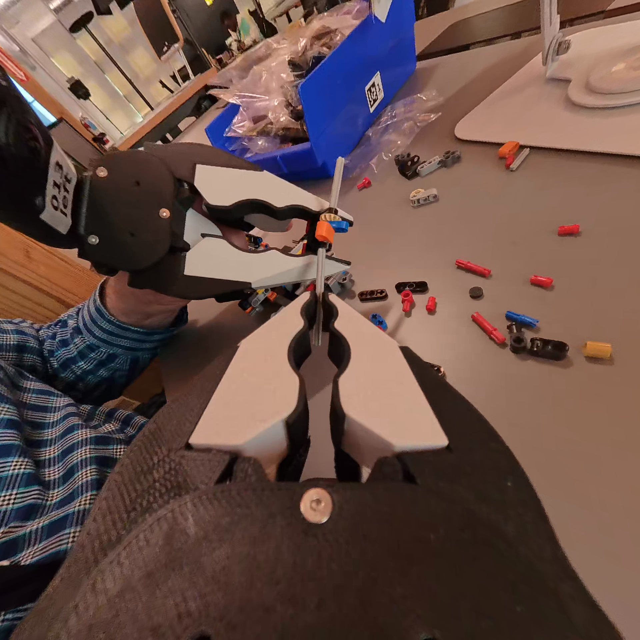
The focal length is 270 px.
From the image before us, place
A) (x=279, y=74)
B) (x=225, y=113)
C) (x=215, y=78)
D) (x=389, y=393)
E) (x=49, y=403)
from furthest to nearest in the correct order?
(x=225, y=113), (x=215, y=78), (x=279, y=74), (x=49, y=403), (x=389, y=393)

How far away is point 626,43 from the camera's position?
229mm

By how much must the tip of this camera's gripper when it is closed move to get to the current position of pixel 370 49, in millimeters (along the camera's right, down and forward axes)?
(63, -323, 183)

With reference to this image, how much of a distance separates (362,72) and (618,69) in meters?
0.248

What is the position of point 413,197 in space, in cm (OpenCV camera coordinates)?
(8.6, -11.3, 24.8)

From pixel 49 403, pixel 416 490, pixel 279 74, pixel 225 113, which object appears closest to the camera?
pixel 416 490

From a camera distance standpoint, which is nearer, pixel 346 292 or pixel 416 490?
pixel 416 490

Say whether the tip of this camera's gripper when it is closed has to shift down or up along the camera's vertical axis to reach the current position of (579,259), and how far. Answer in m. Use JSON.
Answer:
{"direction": "up", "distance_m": 0.021}

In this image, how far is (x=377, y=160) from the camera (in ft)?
0.989

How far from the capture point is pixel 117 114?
4.769 m

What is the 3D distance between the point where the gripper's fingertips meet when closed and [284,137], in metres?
0.328

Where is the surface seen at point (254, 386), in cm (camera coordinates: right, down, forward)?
(-1.9, 1.9, 7.9)

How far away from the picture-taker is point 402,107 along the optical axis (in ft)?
1.096

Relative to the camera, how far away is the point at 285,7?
457.0 cm

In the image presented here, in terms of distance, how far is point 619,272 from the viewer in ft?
0.475

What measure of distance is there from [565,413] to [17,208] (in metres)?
0.255

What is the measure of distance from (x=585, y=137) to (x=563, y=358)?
184mm

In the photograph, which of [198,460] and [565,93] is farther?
[565,93]

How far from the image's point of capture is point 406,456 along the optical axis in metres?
0.062

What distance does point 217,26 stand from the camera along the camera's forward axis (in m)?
4.271

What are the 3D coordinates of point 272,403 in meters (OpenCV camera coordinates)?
(-0.013, 0.023, 0.073)

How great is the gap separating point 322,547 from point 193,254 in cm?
16.0

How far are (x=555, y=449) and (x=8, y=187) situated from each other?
24.5 cm

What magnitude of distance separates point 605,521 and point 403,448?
10.7cm

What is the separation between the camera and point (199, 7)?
4.151 metres

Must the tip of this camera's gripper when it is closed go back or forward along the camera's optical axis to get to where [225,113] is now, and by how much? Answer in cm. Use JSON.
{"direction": "forward", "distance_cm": 26.6}

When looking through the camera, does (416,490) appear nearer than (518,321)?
Yes
